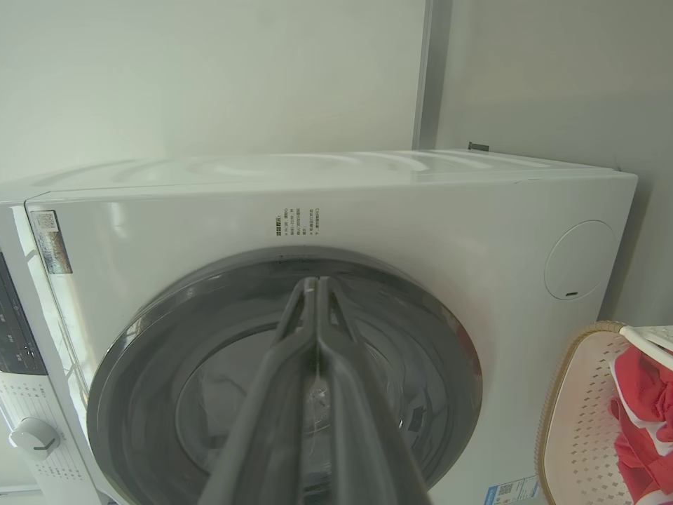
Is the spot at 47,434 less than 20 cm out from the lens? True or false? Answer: false
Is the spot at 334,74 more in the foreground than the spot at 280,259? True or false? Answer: false
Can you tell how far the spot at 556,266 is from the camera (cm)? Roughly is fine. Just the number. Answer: 43
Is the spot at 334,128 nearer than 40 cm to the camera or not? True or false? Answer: false
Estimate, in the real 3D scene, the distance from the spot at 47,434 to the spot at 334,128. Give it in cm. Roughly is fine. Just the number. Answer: 85
